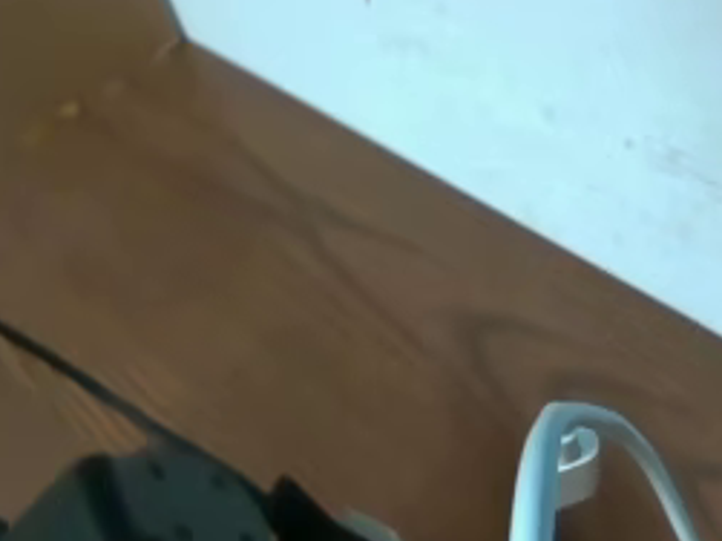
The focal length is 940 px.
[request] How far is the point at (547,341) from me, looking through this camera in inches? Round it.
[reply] 27
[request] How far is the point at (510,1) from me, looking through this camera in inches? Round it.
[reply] 23
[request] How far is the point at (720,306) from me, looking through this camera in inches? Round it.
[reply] 24
